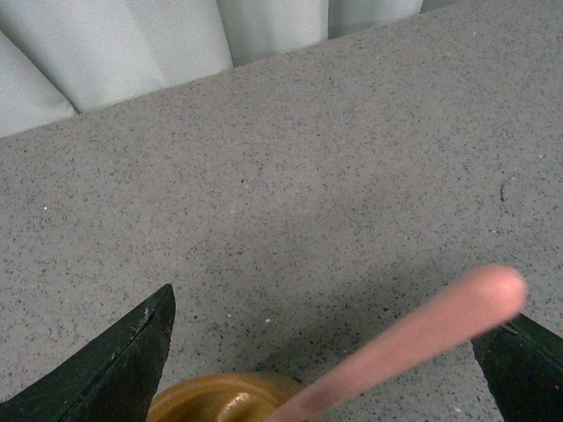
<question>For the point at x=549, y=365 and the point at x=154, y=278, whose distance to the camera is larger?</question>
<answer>The point at x=154, y=278.</answer>
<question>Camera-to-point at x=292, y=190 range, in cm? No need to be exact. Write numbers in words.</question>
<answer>Thirty centimetres.</answer>
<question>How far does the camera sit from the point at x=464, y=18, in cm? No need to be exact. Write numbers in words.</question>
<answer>Thirty-six centimetres.</answer>
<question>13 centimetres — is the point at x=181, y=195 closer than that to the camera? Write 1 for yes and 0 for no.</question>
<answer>0</answer>
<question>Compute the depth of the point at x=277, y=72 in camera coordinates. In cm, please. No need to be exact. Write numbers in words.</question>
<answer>Thirty-five centimetres.</answer>
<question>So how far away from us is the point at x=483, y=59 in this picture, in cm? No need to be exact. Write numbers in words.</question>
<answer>Thirty-four centimetres.</answer>
